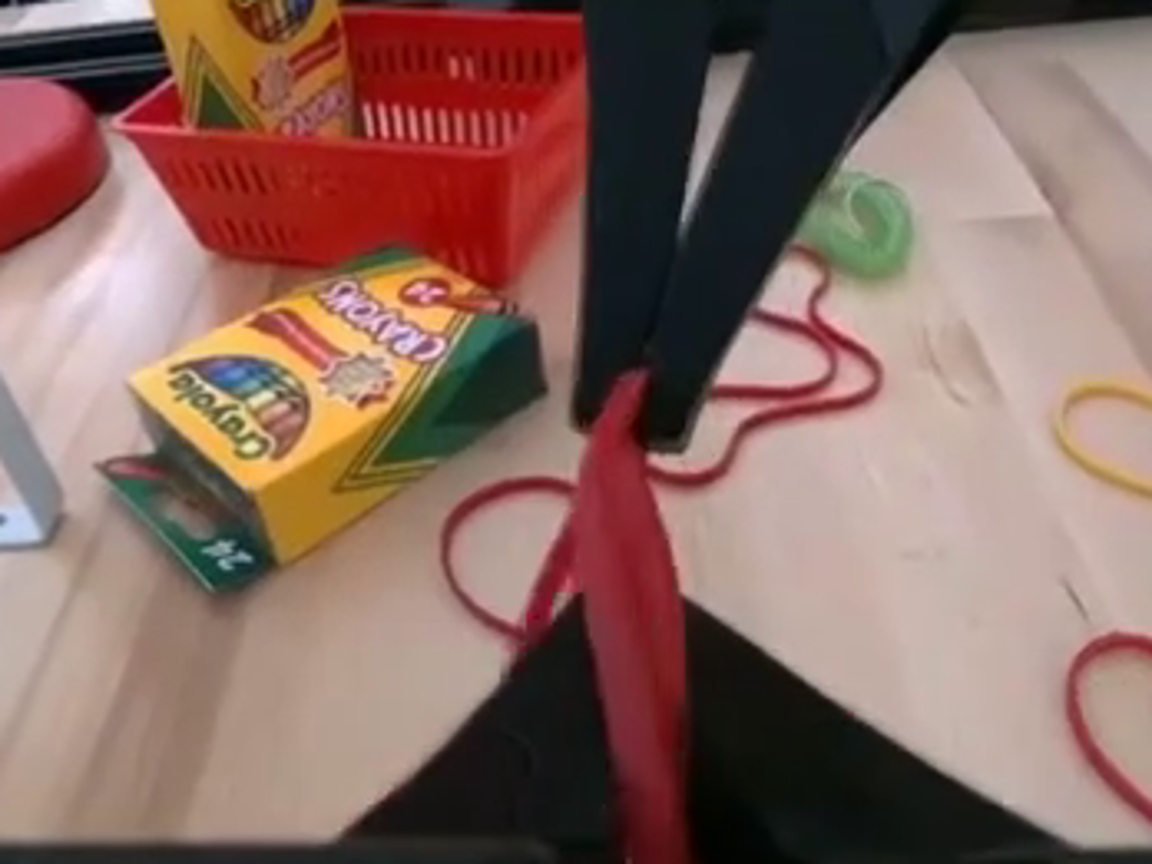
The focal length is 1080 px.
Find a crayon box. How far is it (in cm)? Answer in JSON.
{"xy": [316, 402], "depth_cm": 29.0}
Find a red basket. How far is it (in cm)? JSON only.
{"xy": [448, 180], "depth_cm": 33.6}
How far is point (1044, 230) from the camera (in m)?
0.363
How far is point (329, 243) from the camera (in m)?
0.378
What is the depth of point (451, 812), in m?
0.063
